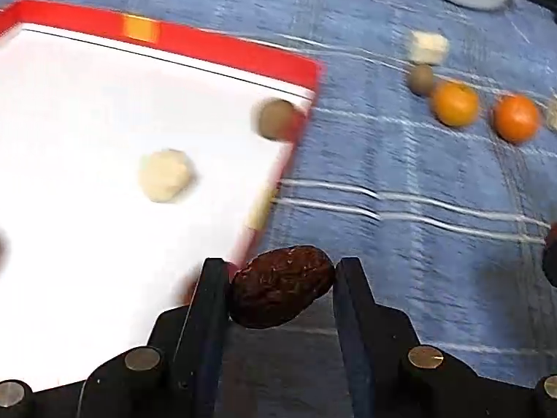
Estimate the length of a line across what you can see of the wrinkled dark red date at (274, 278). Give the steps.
Physical size ≈ 1.9 cm
Edges: (259, 254), (298, 314)
Size in the image = √((298 - 259)² + (314 - 254)²) = 72 px
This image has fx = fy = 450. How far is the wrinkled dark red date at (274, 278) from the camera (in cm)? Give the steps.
Distance = focal length · physical size / size in the image = 450 · 1.9 / 72 = 11.9 cm
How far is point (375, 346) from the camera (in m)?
0.084
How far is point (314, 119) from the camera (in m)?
0.286
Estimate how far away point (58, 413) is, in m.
0.068
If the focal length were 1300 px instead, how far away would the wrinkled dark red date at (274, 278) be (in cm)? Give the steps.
Distance = focal length · physical size / size in the image = 1300 · 1.9 / 72 = 34.3 cm
